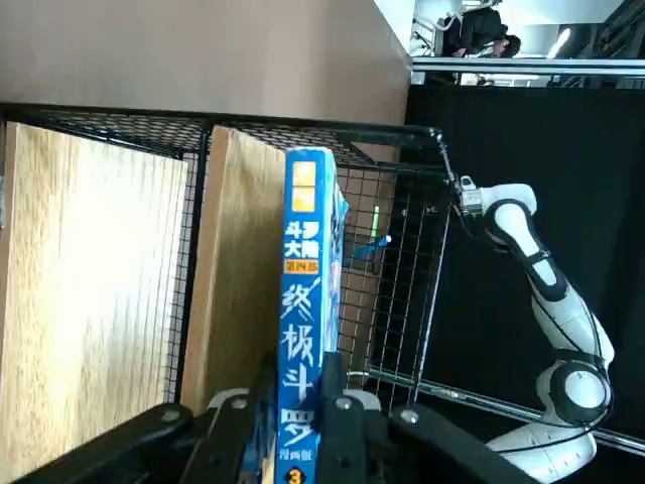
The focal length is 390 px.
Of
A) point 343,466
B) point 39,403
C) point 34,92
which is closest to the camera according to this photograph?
point 343,466

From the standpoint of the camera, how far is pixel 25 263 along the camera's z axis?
0.787 ft

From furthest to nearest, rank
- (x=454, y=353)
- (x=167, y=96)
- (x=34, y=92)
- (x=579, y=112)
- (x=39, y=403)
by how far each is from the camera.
(x=454, y=353)
(x=579, y=112)
(x=167, y=96)
(x=39, y=403)
(x=34, y=92)

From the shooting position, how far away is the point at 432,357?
4.405 ft

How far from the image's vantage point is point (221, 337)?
190mm

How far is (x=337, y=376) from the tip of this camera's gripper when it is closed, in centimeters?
2.9

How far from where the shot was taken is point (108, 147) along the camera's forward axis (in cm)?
27.8

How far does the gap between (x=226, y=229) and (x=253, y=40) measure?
0.348 metres

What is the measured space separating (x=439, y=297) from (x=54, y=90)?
122.1 cm

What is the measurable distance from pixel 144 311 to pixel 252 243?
0.618 ft

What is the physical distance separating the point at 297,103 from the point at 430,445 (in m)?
0.555

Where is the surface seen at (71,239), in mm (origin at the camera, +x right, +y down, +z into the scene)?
(-172, -6, 264)

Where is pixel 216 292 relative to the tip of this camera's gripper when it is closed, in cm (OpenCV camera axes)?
(-4.2, -3.0, 2.5)

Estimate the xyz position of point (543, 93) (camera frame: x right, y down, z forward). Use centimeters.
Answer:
(65.9, -46.4, 116.5)

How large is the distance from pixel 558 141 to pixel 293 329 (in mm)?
1308

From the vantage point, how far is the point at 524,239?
688 mm

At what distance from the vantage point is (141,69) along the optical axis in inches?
12.18

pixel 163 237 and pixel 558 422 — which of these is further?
pixel 558 422

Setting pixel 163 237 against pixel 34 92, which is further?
pixel 163 237

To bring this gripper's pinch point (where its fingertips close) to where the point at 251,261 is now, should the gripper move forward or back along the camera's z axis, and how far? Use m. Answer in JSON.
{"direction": "forward", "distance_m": 0.051}

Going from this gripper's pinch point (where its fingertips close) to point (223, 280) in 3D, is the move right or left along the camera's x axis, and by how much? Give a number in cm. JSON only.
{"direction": "left", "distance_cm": 4.0}

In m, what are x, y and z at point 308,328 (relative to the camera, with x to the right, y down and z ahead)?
(-0.005, 0.026, 0.128)

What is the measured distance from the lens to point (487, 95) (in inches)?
47.81

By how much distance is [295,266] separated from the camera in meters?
0.130

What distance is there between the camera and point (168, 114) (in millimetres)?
181

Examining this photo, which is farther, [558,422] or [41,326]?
[558,422]

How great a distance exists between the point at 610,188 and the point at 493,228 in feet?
2.332
